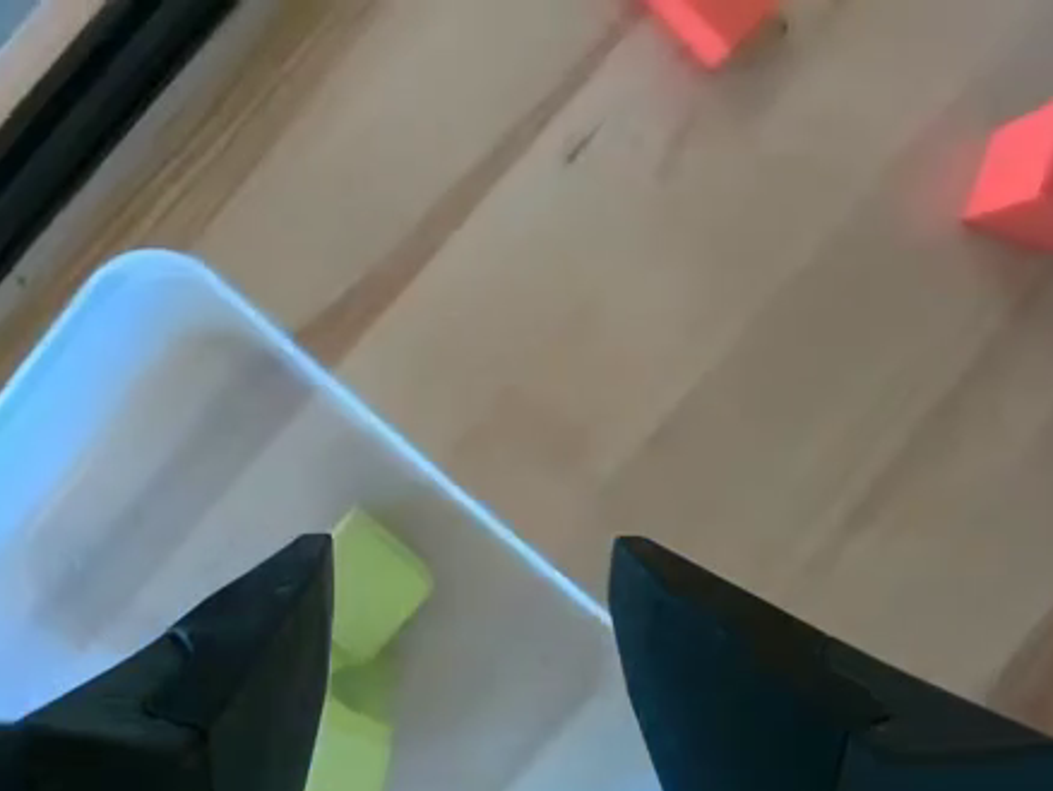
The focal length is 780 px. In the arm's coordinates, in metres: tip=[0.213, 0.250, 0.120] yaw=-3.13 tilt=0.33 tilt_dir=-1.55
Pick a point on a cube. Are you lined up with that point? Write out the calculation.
Cube: at (378, 568)
Spot straight below the gripper: (450, 494)
Offset right in the picture ~ -0.020 m
Offset up in the picture ~ -0.018 m
Picture right, in the arm's axes = (cos(yaw), sin(yaw)) = (cos(-3.13), sin(-3.13)) = (-1.000, -0.012)
Picture up, in the arm's axes = (-sin(yaw), cos(yaw)) = (0.012, -1.000)
Move = offset right * picture right + offset up * picture up = -0.020 * (-1.000, -0.012) + (-0.018) * (0.012, -1.000) = (0.020, 0.018) m
Target = tip + move = (0.213, 0.250) + (0.020, 0.018) = (0.233, 0.268) m
Length of the move = sqrt(0.020**2 + 0.018**2) = 0.027 m
Lined up (within 0.02 m)? 0.027 >= 0.02, so no
